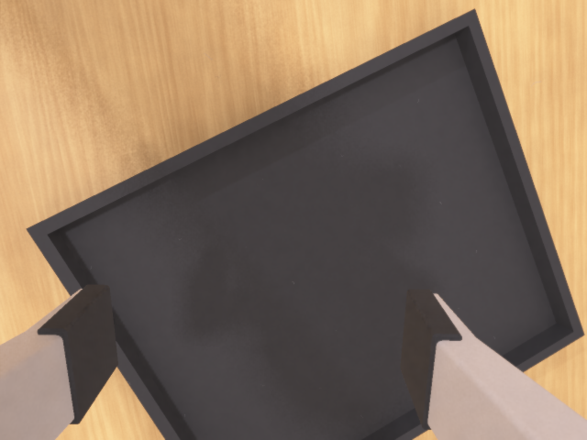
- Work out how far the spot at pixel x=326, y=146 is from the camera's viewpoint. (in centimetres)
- 23.4cm
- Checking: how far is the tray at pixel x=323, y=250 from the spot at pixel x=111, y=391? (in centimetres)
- 13.6cm
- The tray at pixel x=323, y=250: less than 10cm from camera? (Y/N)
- N
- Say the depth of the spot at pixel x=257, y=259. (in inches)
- 9.3in
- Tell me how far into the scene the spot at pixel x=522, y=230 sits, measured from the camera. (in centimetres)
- 26.7cm
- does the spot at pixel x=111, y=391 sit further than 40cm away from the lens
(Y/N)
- N
